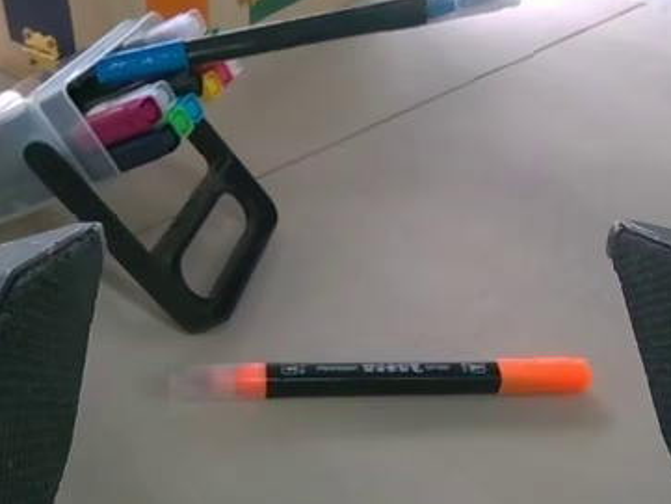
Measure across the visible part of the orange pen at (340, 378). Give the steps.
Actual size: about 13.9 cm
Edges: (183, 380), (591, 375)
Size in pixels = sqrt((591 - 183)^2 + (380 - 375)^2) = 408 px
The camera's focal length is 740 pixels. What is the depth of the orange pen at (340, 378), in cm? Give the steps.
Depth = focal length * actual size / size in pixels = 740 * 13.9 / 408 = 25.2 cm
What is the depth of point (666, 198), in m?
0.349
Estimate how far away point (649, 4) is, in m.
0.578
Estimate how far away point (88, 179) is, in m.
0.249
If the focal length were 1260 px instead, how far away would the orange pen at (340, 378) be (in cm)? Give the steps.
Depth = focal length * actual size / size in pixels = 1260 * 13.9 / 408 = 42.9 cm
